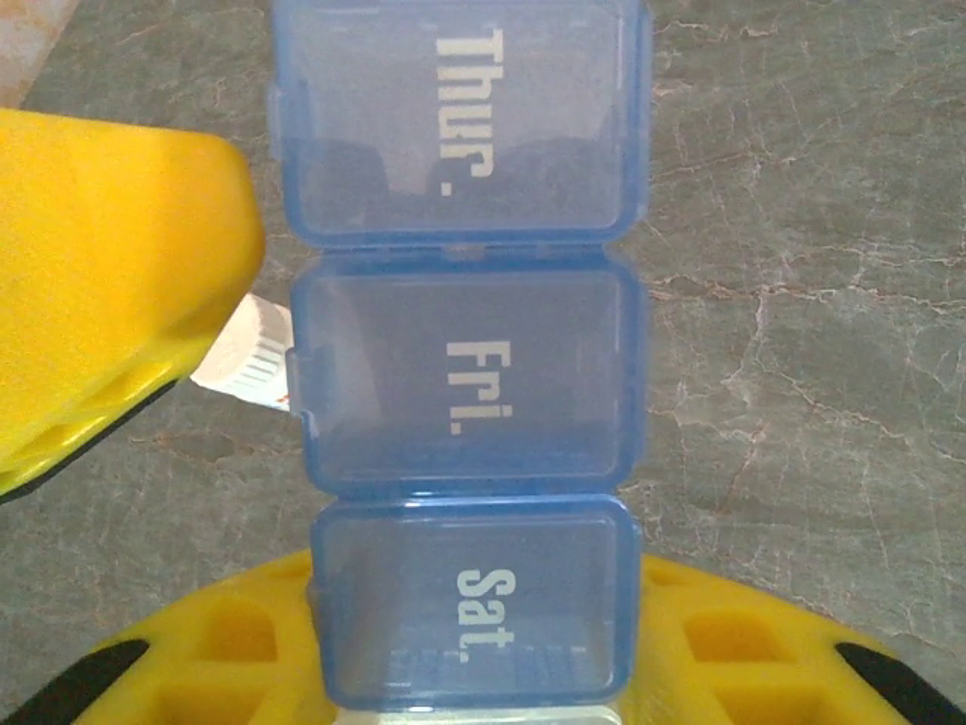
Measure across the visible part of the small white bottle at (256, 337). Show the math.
Real size: about 4.0 cm
Edge pixels: (238, 396), (268, 303)
Size in pixels = sqrt((268 - 238)^2 + (396 - 303)^2) = 98 px
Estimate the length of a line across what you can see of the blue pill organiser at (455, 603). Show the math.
Real size: about 3.9 cm
Edge pixels: (314, 606), (637, 599)
Size in pixels = sqrt((637 - 314)^2 + (606 - 599)^2) = 323 px
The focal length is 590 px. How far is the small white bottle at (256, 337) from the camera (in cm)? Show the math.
Distance = focal length * real size / size in pixels = 590 * 4.0 / 98 = 24.1 cm
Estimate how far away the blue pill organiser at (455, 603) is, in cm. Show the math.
Distance = focal length * real size / size in pixels = 590 * 3.9 / 323 = 7.1 cm
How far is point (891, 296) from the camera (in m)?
0.225
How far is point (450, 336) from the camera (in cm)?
6.6
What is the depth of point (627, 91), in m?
0.062
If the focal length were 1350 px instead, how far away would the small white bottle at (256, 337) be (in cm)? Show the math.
Distance = focal length * real size / size in pixels = 1350 * 4.0 / 98 = 55.1 cm
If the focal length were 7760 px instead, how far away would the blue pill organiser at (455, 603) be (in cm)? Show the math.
Distance = focal length * real size / size in pixels = 7760 * 3.9 / 323 = 93.7 cm
